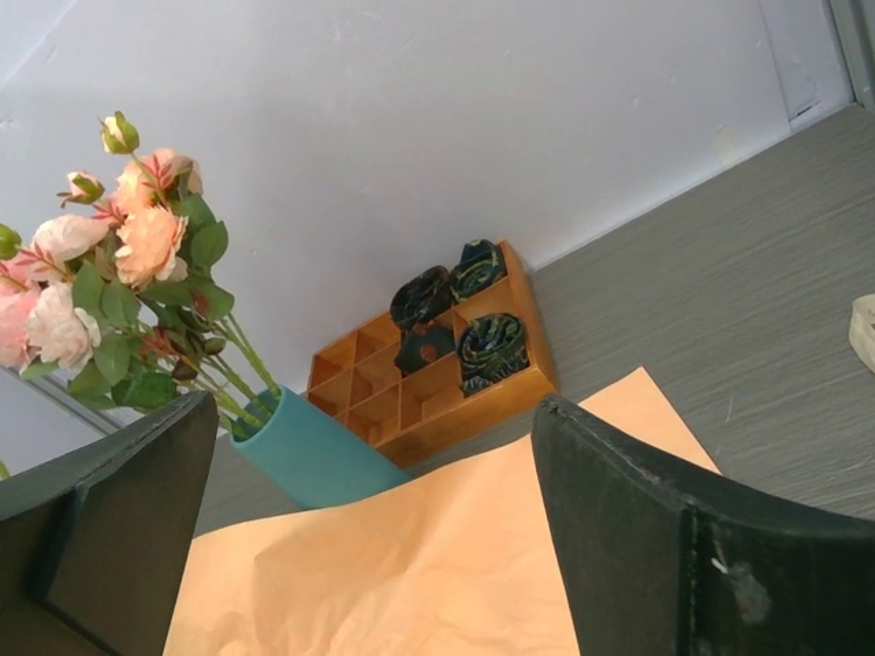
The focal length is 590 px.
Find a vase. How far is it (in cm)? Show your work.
Location: (317, 461)
Endpoints: (291, 497), (344, 427)
Apparent span = √((344 - 291)² + (497 - 427)²) = 88 px
Physical span ≈ 7.9 cm
Depth = focal length · physical span / apparent span = 590 · 7.9 / 88 = 53.0 cm
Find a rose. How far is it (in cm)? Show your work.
Location: (60, 324)
Endpoints: (38, 299), (85, 363)
Apparent span = √((85 - 38)² + (363 - 299)²) = 79 px
Physical span ≈ 5.8 cm
Depth = focal length · physical span / apparent span = 590 · 5.8 / 79 = 43.3 cm
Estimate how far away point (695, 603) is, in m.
0.074
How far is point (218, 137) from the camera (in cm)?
73.2
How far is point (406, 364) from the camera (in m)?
0.726
